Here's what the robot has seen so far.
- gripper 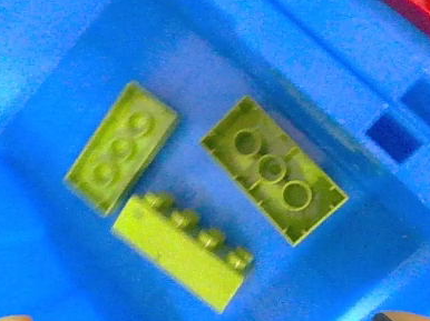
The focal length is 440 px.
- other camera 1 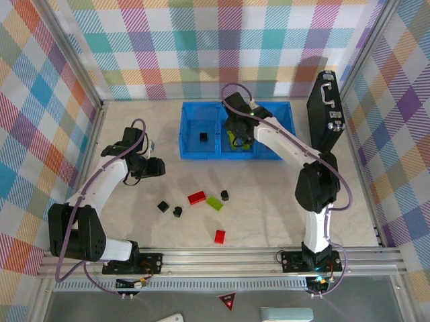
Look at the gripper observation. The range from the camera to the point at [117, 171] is 9 inches.
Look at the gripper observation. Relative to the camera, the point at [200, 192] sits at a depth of 9 inches.
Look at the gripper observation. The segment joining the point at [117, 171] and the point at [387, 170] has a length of 6 inches.
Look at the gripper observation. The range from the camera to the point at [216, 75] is 9 inches.
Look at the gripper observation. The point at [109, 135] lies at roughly 9 inches from the camera.
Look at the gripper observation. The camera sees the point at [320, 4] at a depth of 4 inches.
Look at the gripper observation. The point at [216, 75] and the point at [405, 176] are 5 inches apart.
